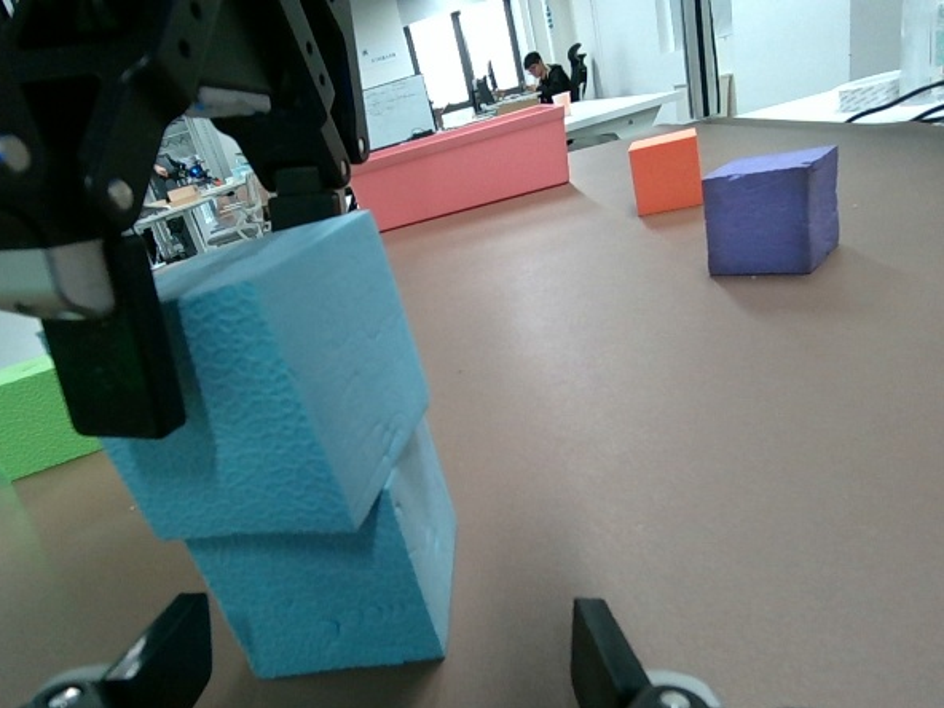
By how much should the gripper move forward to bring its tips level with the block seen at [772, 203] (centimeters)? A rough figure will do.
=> 20 centimeters
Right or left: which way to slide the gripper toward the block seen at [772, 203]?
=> right
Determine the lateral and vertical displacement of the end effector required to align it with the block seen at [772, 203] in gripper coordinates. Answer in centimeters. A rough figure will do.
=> right by 20 centimeters, up by 14 centimeters
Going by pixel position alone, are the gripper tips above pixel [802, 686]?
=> yes
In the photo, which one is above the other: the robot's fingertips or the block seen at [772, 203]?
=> the block seen at [772, 203]
